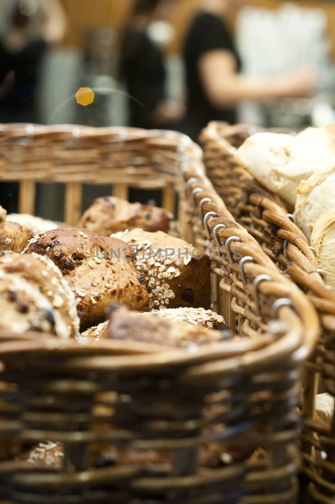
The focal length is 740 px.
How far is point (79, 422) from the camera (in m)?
0.43
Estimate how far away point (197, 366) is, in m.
0.43
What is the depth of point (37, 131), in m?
0.71
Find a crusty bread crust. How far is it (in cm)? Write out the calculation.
Location: (94, 271)
Edge pixels: (44, 233), (146, 309)
Size in pixels = sqrt((146 - 44)**2 + (309 - 233)**2) = 127 px
Actual size ~ 9.5 cm
Distance from the camera = focal length * actual size / size in pixels = 740 * 9.5 / 127 = 55.4 cm
